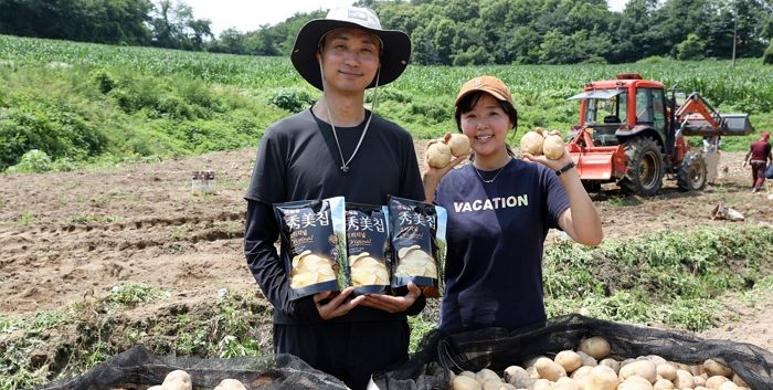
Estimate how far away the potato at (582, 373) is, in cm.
237.9
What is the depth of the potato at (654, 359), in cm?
244.4
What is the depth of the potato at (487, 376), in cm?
232.6
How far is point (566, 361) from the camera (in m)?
2.447
